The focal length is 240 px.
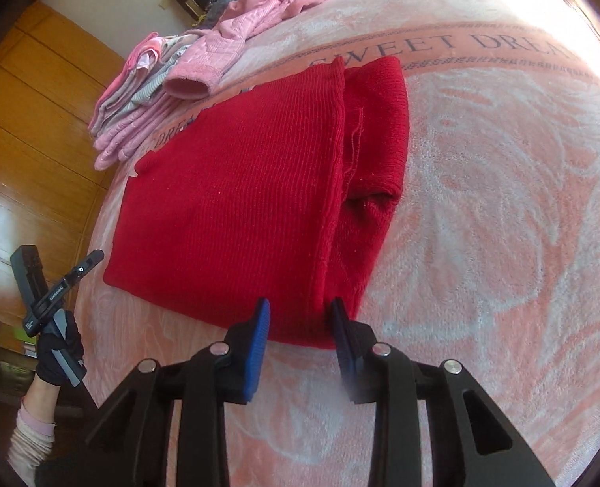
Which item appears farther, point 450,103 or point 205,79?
point 205,79

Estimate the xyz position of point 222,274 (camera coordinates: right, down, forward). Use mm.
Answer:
(-52, 21, 157)

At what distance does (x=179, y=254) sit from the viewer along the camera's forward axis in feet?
0.612

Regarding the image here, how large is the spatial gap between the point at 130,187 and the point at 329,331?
1.424ft

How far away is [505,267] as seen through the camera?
0.311 ft

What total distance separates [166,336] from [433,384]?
0.230 m

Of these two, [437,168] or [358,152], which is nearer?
[437,168]

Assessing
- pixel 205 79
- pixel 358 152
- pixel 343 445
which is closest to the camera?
pixel 343 445

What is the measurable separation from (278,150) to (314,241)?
82mm

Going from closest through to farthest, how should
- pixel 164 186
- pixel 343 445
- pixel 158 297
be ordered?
pixel 343 445 < pixel 158 297 < pixel 164 186

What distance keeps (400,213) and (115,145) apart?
71.6 centimetres

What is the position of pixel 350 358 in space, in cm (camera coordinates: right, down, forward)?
(1.7, 4.0, 7.6)

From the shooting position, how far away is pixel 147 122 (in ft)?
1.576

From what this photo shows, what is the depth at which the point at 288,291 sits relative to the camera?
0.132 meters

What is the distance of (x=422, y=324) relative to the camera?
0.110m

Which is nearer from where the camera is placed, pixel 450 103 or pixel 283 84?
pixel 450 103

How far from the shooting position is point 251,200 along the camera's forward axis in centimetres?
16.4

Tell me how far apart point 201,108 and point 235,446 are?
0.481m

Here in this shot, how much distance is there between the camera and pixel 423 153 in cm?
14.1

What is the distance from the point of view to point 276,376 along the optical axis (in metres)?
0.138

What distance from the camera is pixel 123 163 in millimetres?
589

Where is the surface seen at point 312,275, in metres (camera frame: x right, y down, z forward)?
(0.007, 0.017, 0.129)

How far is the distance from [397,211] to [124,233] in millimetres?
355
